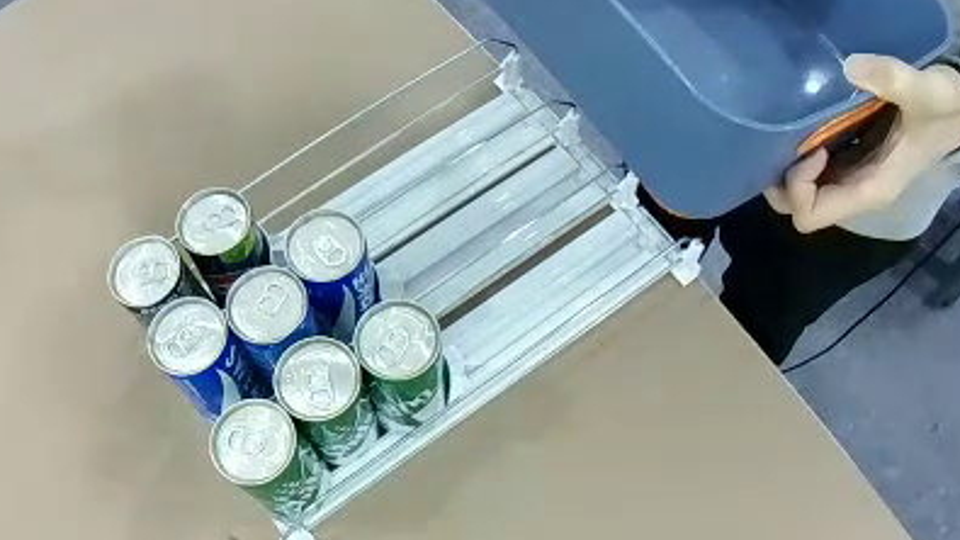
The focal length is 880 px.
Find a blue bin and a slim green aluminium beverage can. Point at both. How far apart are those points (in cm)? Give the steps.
Blue bin: pixel (689, 40), depth ≈ 50.5 cm
Slim green aluminium beverage can: pixel (397, 344), depth ≈ 51.7 cm
Gap in the image plane ≈ 26.1 cm
Depth gap = 51.7 - 50.5 = 1.2 cm
Total distance = sqrt(gap in the image plane^2 + depth gap^2) = sqrt(26.1^2 + 1.2^2) = 26.1 cm
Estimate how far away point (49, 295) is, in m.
0.700
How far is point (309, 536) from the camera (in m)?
0.608
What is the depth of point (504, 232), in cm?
68.9
